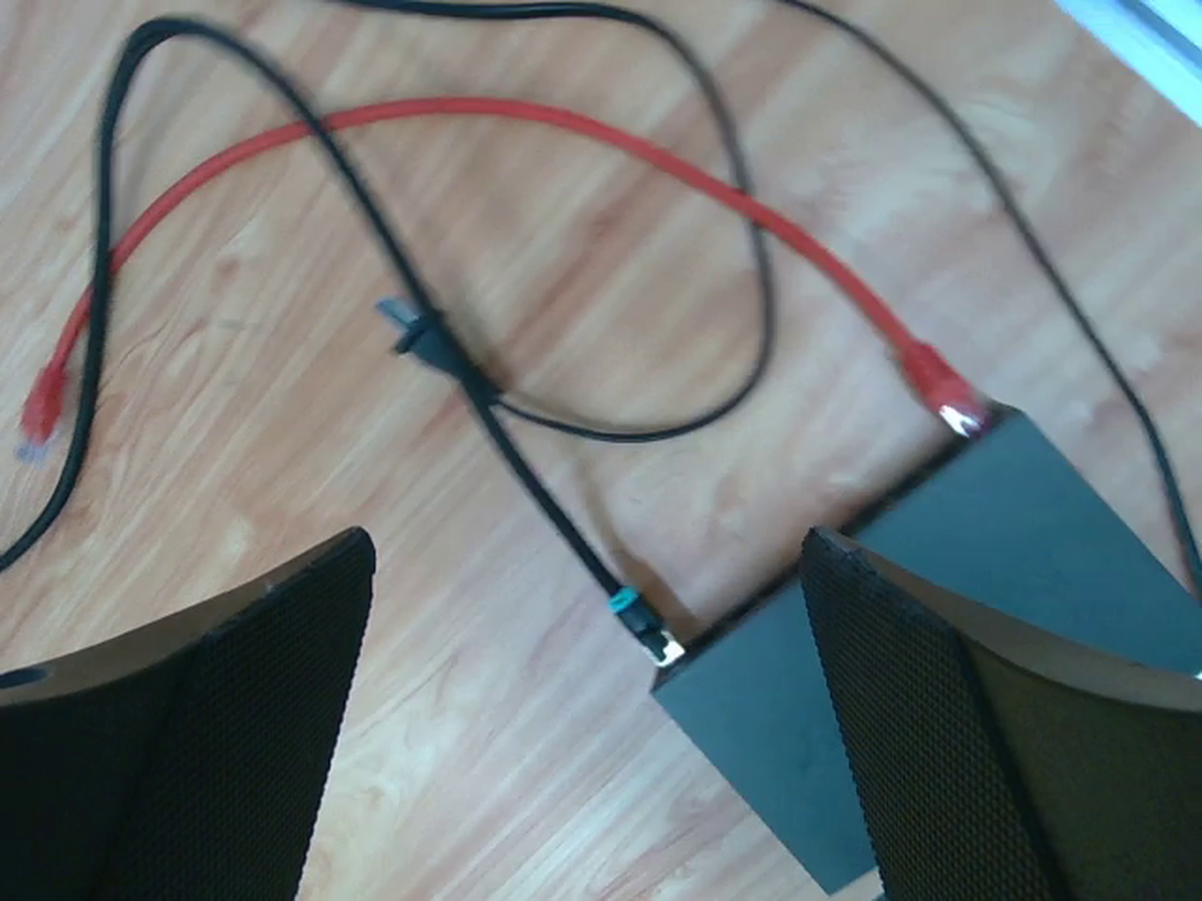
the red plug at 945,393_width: 1.4 cm
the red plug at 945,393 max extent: 3.6 cm
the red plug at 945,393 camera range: 23.3 cm
